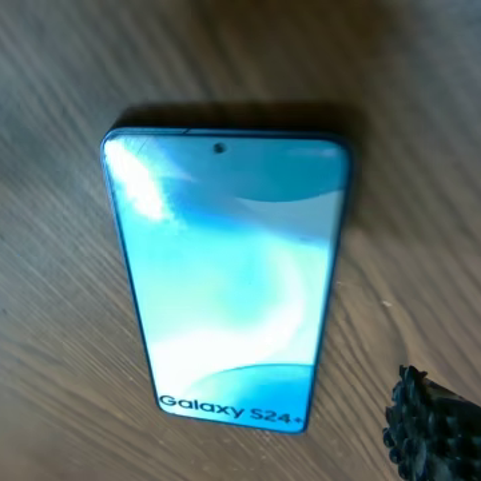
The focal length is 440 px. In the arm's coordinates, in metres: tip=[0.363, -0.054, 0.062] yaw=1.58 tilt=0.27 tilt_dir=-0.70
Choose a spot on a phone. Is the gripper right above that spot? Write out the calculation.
Phone: pixel (227, 195)
Going straight down, the gripper lands at: (223, 229)
Error right in the picture ≈ 0.000 m
Error up in the picture ≈ 0.013 m
Picture right, in the arm's axes = (cos(yaw), sin(yaw)) = (cos(1.58), sin(1.58)) = (-0.009, 1.000)
Picture up, in the arm's axes = (-sin(yaw), cos(yaw)) = (-1.000, -0.009)
Move = error right × picture right + error up × picture up = 0.000 × (-0.009, 1.000) + 0.013 × (-1.000, -0.009) = (-0.013, 0.000) m
New position = tip + move = (0.363, -0.054) + (-0.013, 0.000) = (0.350, -0.054) m
Length of the move = √((-0.013)² + 0.000²) = 0.013 m
Lined up (within 0.02 m)? 0.013 < 0.02, so yes
